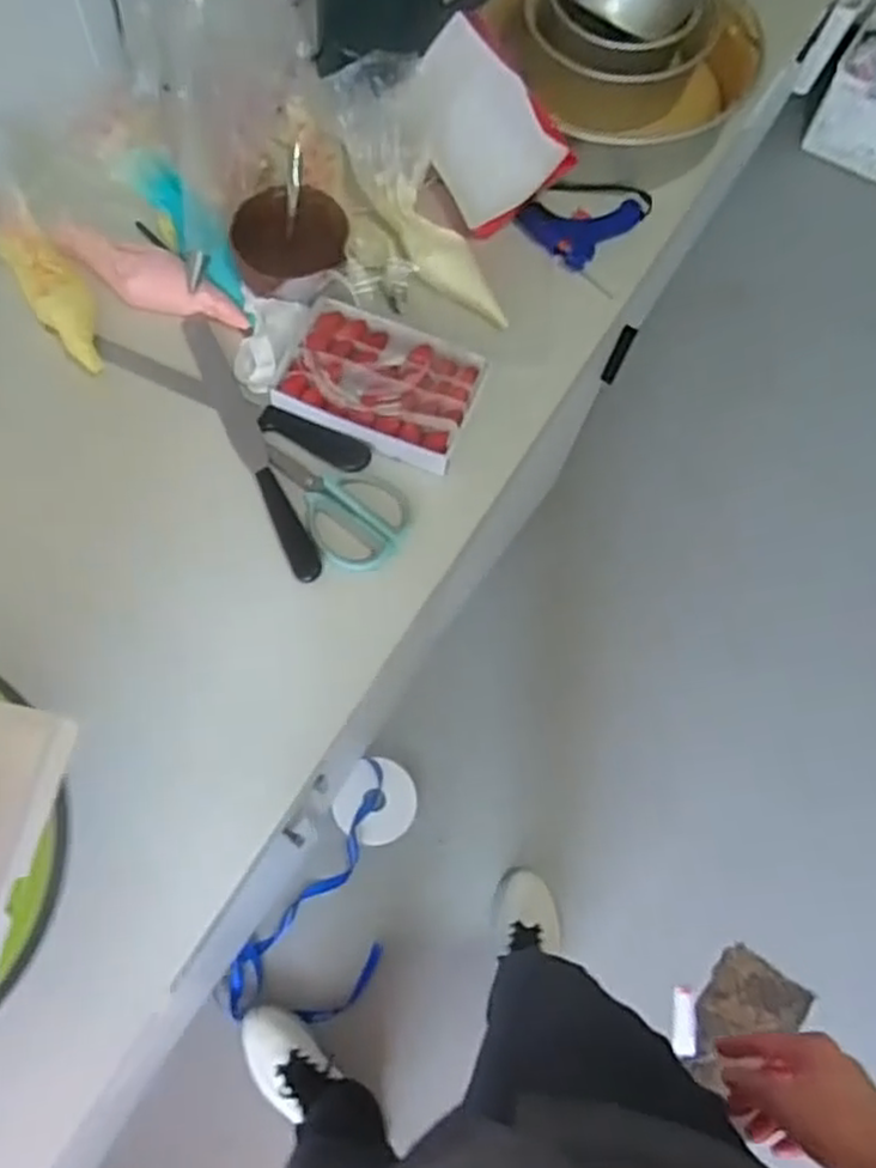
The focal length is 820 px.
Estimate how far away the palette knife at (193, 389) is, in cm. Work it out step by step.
Opposite edges: (101, 356), (370, 464)
True span parallel to the image plane ≈ 28.7 cm
Apparent span = √((370 − 101)² + (464 − 356)²) = 290 px
Depth = focal length × true span ÷ apparent span = 820 × 28.7 ÷ 290 = 81.2 cm
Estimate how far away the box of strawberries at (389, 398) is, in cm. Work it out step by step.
Opposite edges: (292, 348), (465, 423)
True span parallel to the image plane ≈ 18.4 cm
Apparent span = √((465 − 292)² + (423 − 348)²) = 189 px
Depth = focal length × true span ÷ apparent span = 820 × 18.4 ÷ 189 = 79.8 cm
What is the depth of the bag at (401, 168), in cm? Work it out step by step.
Opposite edges: (378, 52), (467, 309)
True span parallel to the image plane ≈ 28.3 cm
Apparent span = √((467 − 378)² + (309 − 52)²) = 272 px
Depth = focal length × true span ÷ apparent span = 820 × 28.3 ÷ 272 = 85.3 cm
